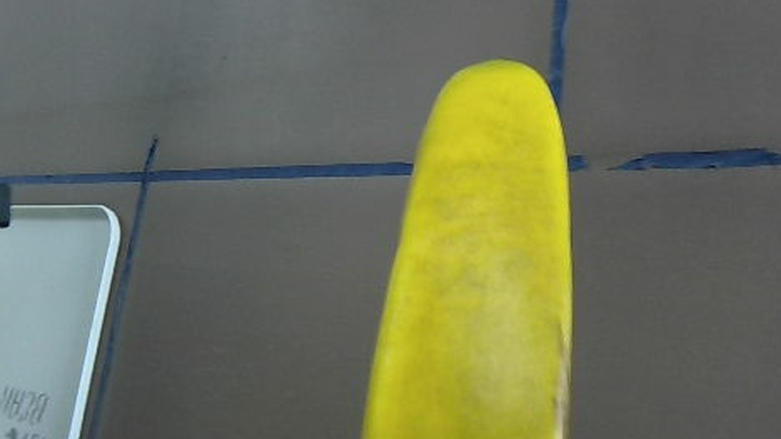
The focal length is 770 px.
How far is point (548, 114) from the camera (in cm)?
15.6
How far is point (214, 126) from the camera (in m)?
0.687
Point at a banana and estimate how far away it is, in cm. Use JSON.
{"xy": [464, 429], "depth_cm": 11.9}
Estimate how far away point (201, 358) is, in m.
0.624
